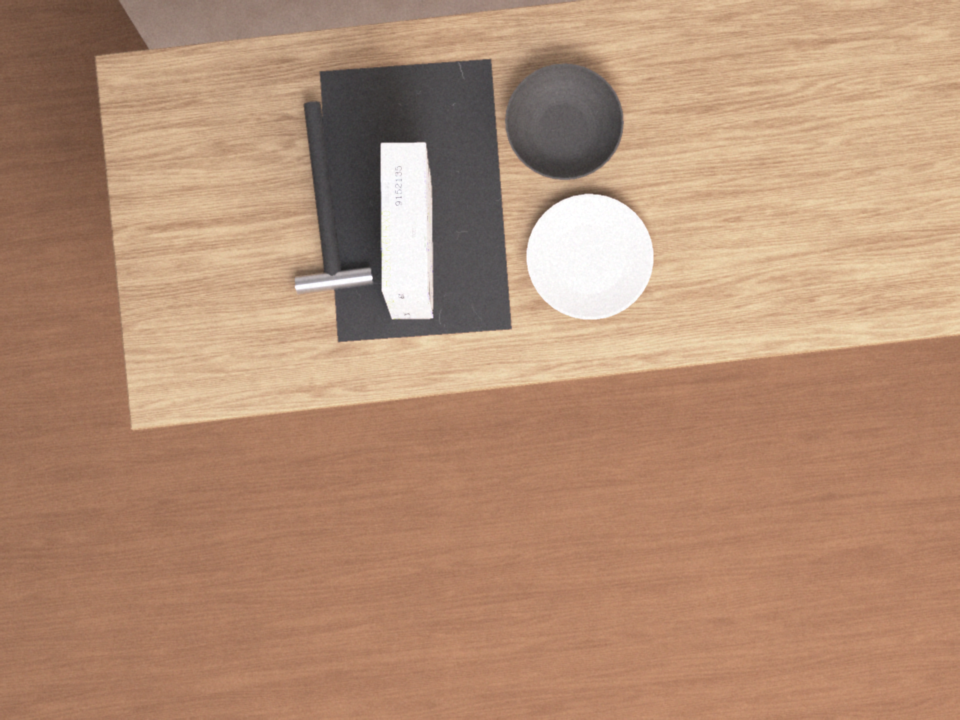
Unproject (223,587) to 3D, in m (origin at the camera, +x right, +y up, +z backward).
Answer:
(-0.466, -0.413, -3.872)

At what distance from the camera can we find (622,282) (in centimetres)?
308.1

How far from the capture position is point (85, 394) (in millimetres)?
3912

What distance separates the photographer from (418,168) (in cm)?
281.0

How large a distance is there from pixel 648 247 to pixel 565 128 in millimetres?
215

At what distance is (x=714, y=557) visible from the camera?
387.3 centimetres

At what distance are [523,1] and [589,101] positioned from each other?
749 millimetres

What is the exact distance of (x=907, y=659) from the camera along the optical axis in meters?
3.85

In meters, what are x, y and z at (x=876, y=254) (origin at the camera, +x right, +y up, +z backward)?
(0.575, 0.153, -3.091)

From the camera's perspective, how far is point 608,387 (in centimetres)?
390.9

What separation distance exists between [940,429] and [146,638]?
1.50m

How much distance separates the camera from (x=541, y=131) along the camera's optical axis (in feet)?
10.20

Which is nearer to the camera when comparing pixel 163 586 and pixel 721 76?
pixel 721 76

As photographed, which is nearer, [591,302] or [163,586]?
[591,302]

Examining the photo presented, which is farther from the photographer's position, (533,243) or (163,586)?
(163,586)

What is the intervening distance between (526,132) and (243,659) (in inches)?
49.42

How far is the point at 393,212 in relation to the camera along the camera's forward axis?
2803 mm
